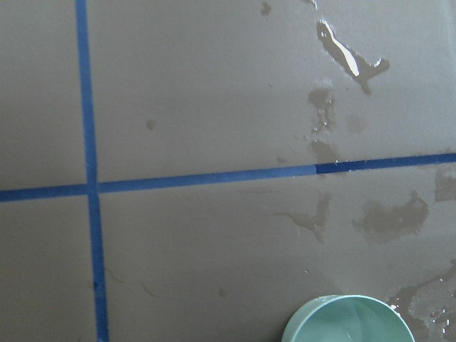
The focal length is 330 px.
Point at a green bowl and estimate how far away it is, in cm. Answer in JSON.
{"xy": [330, 318], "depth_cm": 30.7}
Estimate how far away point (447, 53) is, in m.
0.372
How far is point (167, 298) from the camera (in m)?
0.291
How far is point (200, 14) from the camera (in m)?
0.326
